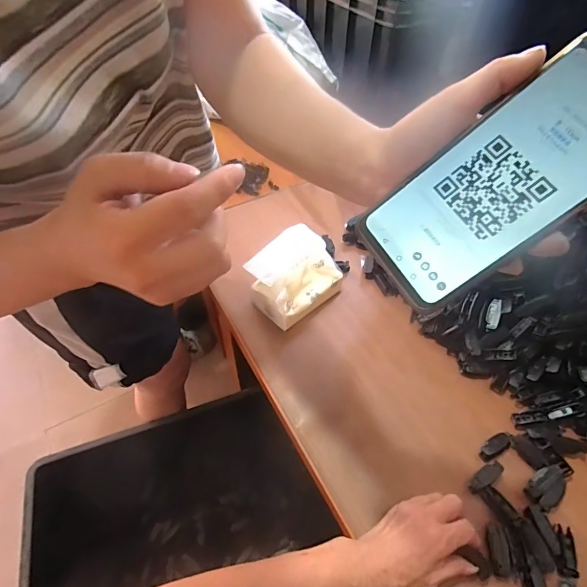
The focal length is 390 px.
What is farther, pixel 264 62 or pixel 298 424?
pixel 298 424

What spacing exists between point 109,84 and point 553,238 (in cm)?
33.6

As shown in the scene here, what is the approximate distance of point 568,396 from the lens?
524 mm

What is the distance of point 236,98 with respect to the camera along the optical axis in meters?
0.351

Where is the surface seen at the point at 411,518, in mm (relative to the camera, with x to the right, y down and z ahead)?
(124, 237, 409)

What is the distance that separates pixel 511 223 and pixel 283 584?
0.368 m

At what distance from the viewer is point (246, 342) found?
58.8 centimetres

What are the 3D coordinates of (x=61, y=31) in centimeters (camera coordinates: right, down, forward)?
(-16.5, -18.6, 27.5)

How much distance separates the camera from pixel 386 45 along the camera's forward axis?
0.837 meters

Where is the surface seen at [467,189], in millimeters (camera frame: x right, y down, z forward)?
(104, -62, 230)

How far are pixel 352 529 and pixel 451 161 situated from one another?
394 millimetres

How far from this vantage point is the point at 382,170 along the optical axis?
25.3 cm

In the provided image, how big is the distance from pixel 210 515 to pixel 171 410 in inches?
13.00

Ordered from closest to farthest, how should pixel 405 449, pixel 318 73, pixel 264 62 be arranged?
1. pixel 264 62
2. pixel 405 449
3. pixel 318 73

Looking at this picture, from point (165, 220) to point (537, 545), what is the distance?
1.691ft

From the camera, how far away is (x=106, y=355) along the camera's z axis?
1.811ft

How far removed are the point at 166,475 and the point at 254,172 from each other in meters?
0.778

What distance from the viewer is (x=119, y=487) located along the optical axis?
3.047 ft

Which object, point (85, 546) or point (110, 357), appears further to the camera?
point (85, 546)

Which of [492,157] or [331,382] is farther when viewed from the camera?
[331,382]

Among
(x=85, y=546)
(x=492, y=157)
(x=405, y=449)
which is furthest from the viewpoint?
(x=85, y=546)

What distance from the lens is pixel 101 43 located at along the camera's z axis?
0.971 feet

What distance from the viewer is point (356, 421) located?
1.736ft
